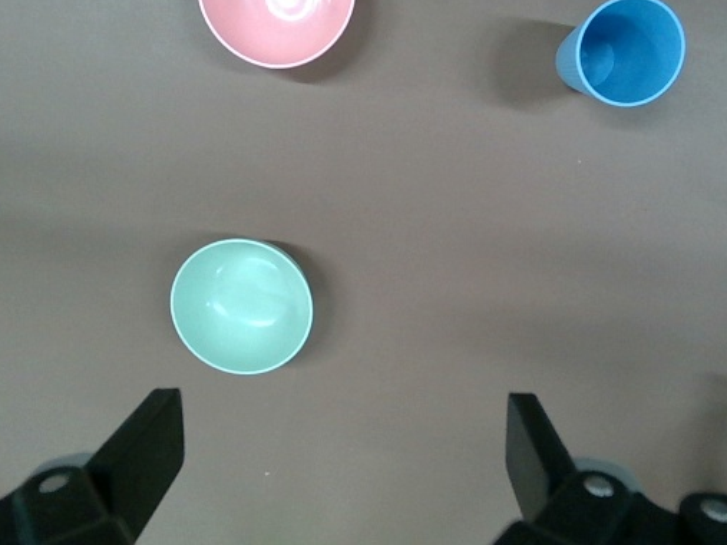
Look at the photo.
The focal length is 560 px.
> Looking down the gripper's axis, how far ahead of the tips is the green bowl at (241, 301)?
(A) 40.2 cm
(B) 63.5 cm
A
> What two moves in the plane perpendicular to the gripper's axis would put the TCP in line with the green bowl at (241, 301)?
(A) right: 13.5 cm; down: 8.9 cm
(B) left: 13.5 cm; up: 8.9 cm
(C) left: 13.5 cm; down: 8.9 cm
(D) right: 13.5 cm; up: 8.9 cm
C
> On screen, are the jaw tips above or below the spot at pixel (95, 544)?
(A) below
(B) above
B
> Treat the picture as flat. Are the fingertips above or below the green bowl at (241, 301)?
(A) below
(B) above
A
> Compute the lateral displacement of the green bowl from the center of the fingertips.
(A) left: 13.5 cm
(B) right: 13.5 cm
A
